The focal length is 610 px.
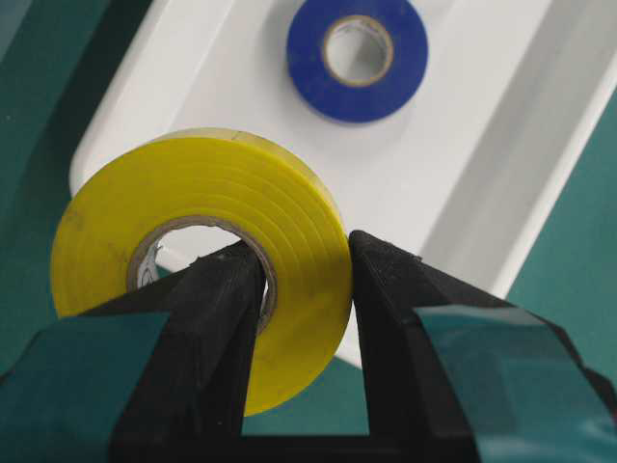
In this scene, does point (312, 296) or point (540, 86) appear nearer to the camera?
point (312, 296)

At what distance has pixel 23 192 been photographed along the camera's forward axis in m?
0.342

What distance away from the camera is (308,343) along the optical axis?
0.434 feet

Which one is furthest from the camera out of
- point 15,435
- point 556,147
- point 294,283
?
point 556,147

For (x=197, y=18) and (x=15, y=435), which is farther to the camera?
(x=197, y=18)

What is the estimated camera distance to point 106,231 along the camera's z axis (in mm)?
123

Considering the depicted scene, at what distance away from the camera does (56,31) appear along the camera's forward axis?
338 mm

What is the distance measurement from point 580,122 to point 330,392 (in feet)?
0.650

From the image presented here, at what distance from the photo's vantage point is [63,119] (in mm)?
340

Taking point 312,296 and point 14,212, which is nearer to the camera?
point 312,296

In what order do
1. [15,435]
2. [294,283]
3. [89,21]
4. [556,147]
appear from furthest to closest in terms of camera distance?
[89,21], [556,147], [294,283], [15,435]

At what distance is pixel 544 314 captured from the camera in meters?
0.100

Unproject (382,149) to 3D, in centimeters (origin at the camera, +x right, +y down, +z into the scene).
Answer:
(4.7, -4.4, 34.6)

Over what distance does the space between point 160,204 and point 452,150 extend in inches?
10.07

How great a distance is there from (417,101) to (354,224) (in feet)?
0.254

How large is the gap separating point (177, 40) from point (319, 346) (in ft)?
0.771

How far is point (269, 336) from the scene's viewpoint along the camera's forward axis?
0.131m

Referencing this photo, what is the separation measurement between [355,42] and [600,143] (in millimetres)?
151

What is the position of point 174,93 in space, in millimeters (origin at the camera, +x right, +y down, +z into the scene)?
(-68, -73, 337)

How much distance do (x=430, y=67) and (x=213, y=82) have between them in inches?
4.79

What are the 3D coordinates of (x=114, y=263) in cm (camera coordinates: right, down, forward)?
(-3.8, 0.8, 12.5)

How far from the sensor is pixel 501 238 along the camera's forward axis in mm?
320

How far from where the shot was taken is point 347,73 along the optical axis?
0.335 meters
